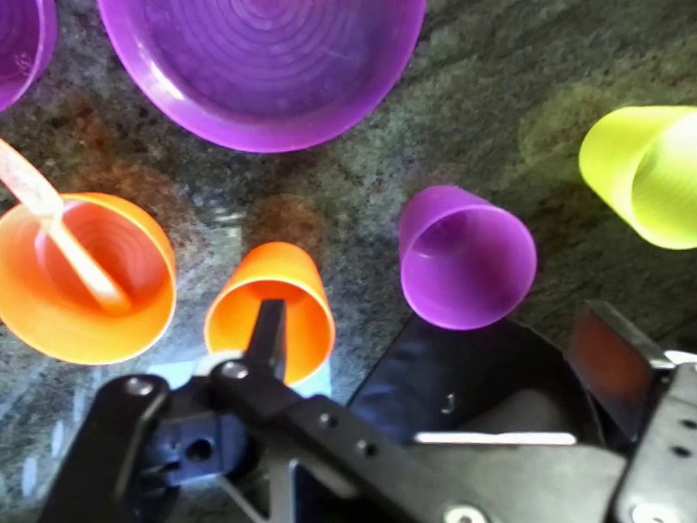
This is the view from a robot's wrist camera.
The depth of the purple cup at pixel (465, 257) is 0.38 meters.
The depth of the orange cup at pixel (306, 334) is 0.34 meters.
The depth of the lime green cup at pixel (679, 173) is 0.35 meters.
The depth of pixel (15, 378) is 0.41 meters.
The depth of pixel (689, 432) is 0.09 meters.
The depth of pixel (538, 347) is 0.41 meters.
